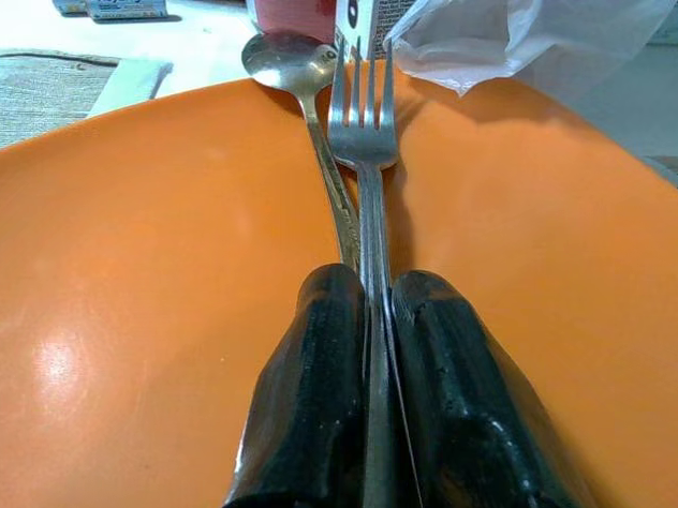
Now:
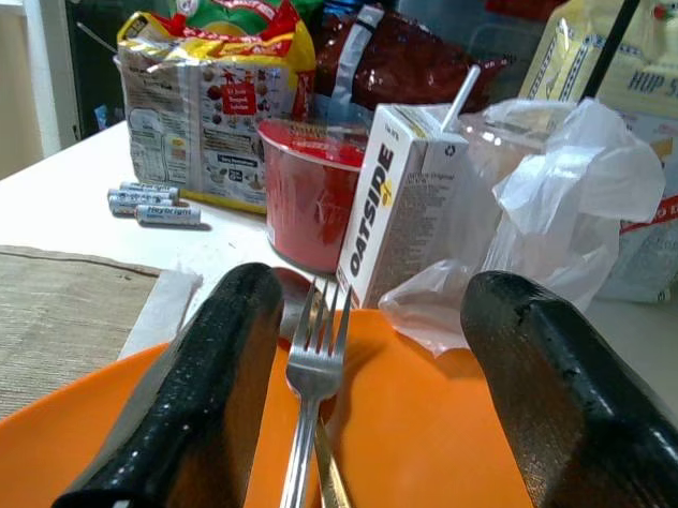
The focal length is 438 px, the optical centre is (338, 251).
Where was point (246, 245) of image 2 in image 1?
[224, 29]
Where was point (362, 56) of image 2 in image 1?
out of view
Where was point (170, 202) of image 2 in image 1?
out of view
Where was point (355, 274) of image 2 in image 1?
[354, 24]
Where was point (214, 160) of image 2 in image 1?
out of view
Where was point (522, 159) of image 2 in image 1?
out of view
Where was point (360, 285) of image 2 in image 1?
[362, 34]
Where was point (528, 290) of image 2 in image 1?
on the gripper
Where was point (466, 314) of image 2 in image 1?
on the gripper
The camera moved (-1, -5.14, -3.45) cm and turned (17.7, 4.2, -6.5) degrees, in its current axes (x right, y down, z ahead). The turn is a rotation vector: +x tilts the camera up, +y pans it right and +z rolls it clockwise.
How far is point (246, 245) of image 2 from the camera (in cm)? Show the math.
Same point in image 1: (224, 29)
Lens distortion: small
With the camera's turn undone = (224, 29) rotated by (-17.7, -4.2, 6.5) degrees = (219, 166)
Disparity in y = 166 - 245 = -79 px
Pixels from centre = 166 - 251 = -85 px
Depth = (focal length × move down - pixels from centre × move ahead) / disparity = (438 × (-5.14) - (-85) × (-3.45)) / (-79) = (-2251.32 - 293.25) / (-79) = -2544.57 / (-79) = 32.2 cm
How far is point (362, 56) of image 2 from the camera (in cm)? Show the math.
Same point in image 1: out of view, so can't triangulate
Estimated depth ≈ 35.2 cm
